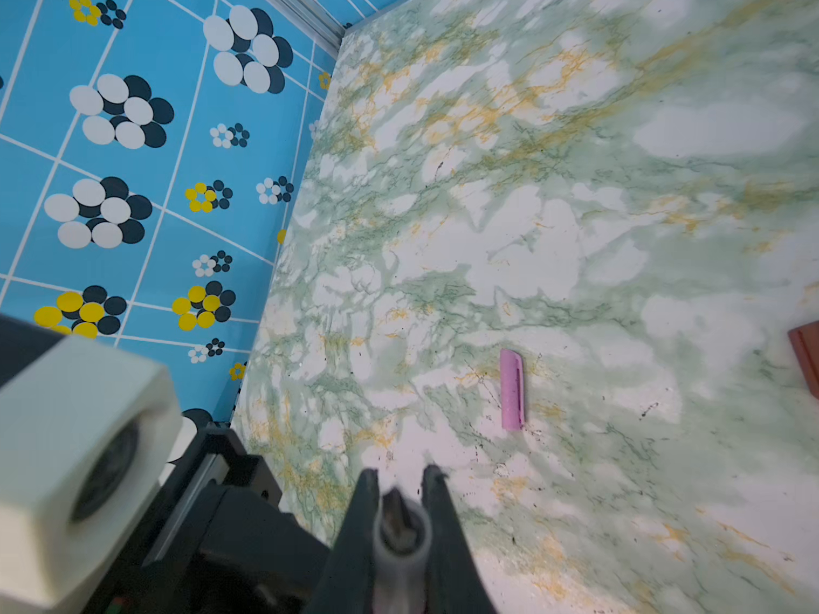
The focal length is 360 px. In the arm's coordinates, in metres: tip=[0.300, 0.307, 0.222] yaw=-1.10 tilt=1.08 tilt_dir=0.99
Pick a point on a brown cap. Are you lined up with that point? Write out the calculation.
Brown cap: at (818, 356)
Spot straight below the gripper: (389, 487)
Offset right in the picture ≈ 0.109 m
Offset up in the picture ≈ 0.046 m
Picture right, in the arm's axes = (cos(yaw), sin(yaw)) = (cos(-1.10), sin(-1.10)) = (0.454, -0.891)
Picture up, in the arm's axes = (-sin(yaw), cos(yaw)) = (0.891, 0.454)
Move = offset right · picture right + offset up · picture up = 0.109 · (0.454, -0.891) + 0.046 · (0.891, 0.454) = (0.090, -0.076) m
New position = tip + move = (0.300, 0.307) + (0.090, -0.076) = (0.390, 0.231) m
Distance to move = √(0.090² + (-0.076)²) = 0.118 m
Lined up (within 0.02 m)? 0.118 ≥ 0.02, so no
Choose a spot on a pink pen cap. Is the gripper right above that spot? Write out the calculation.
Pink pen cap: at (512, 390)
Spot straight below the gripper: (389, 487)
Offset right in the picture ≈ -0.052 m (measured in the arm's xy plane; from this camera angle, the point appears right of the landing spot)
Offset up in the picture ≈ 0.046 m
Picture right, in the arm's axes = (cos(yaw), sin(yaw)) = (cos(-1.10), sin(-1.10)) = (0.454, -0.891)
Picture up, in the arm's axes = (-sin(yaw), cos(yaw)) = (0.891, 0.454)
Move = offset right · picture right + offset up · picture up = -0.052 · (0.454, -0.891) + 0.046 · (0.891, 0.454) = (0.017, 0.067) m
New position = tip + move = (0.300, 0.307) + (0.017, 0.067) = (0.317, 0.374) m
Distance to move = √(0.017² + 0.067²) = 0.069 m
Lined up (within 0.02 m)? 0.069 ≥ 0.02, so no
